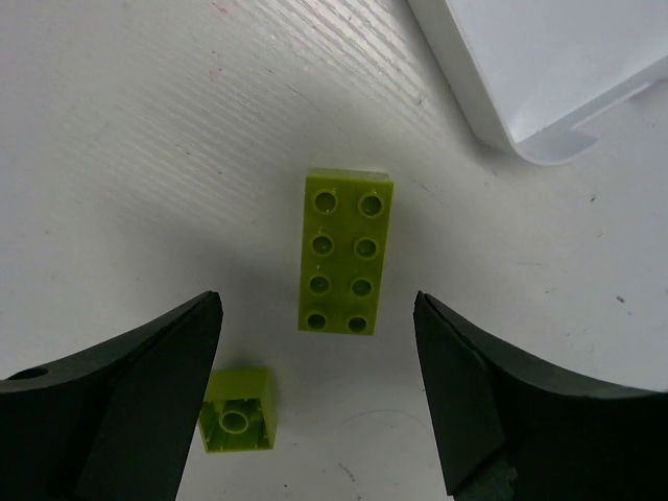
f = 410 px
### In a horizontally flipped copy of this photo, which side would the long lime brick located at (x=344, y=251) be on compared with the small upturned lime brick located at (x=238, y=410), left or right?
left

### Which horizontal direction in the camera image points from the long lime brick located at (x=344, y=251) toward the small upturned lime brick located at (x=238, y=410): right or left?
left

